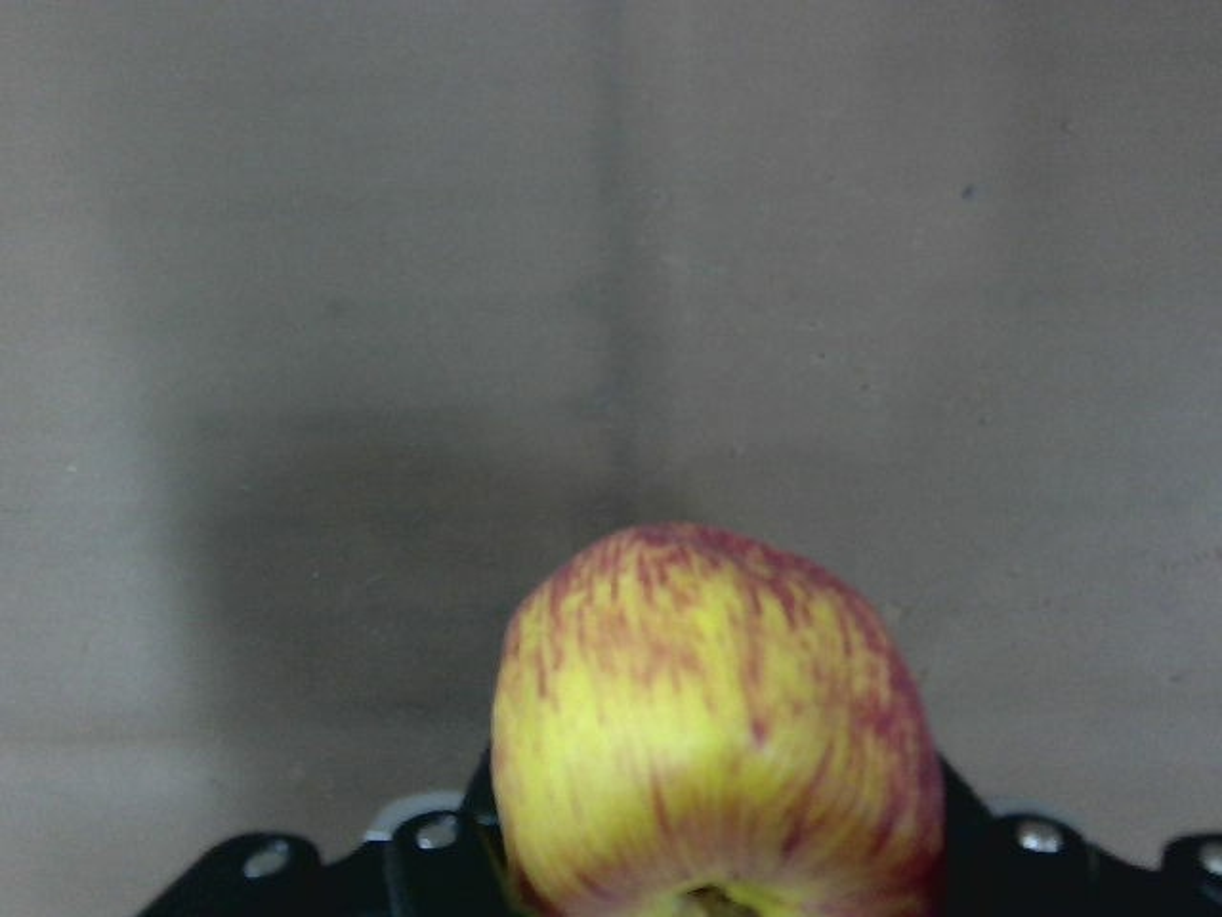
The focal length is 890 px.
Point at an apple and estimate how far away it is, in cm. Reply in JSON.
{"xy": [715, 746], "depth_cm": 10.2}
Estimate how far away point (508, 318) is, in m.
0.159
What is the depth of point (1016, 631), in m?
0.171
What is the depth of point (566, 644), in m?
0.114
